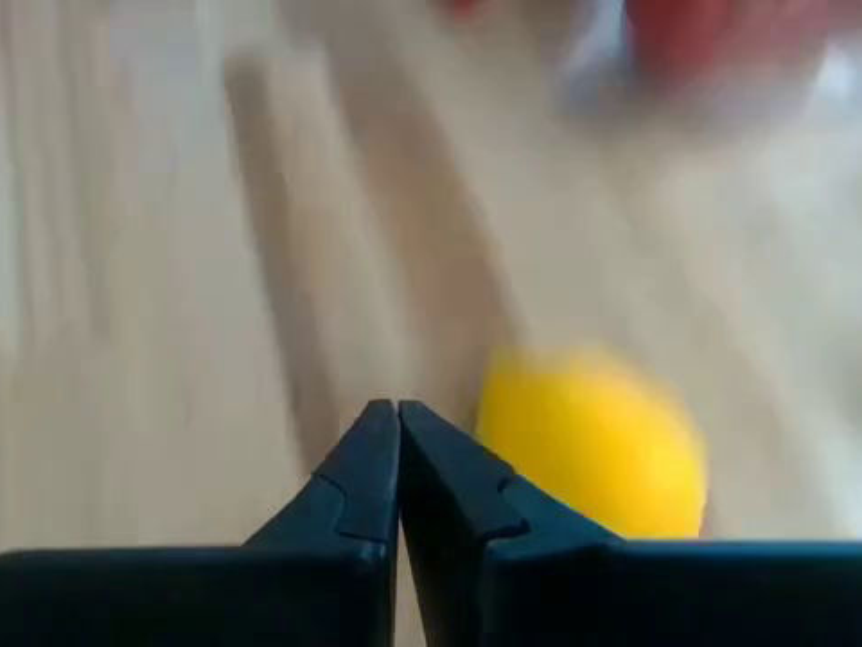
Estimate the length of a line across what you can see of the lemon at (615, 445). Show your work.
Real span ≈ 7.1 cm
Edge pixels: (485, 371), (707, 497)
Span in the image = √((707 - 485)² + (497 - 371)²) = 255 px
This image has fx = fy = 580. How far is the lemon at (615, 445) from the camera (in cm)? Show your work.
Distance = focal length × real span / span in the image = 580 × 7.1 / 255 = 16.1 cm
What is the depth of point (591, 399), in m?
0.16
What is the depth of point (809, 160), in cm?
25.6
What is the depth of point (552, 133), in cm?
24.4
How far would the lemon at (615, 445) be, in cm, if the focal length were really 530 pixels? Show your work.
Distance = focal length × real span / span in the image = 530 × 7.1 / 255 = 14.8 cm
